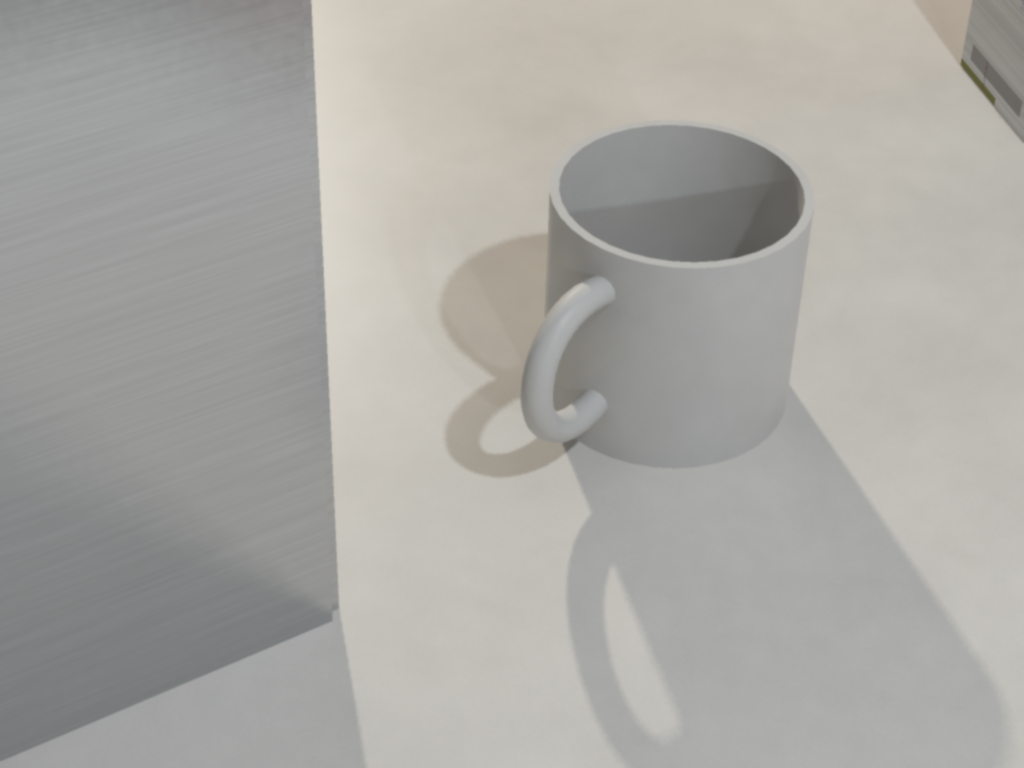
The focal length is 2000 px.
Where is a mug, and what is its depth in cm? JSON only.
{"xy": [664, 322], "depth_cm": 61.2}
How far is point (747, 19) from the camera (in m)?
0.880
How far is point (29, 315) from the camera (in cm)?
47.0
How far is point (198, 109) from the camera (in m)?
0.464
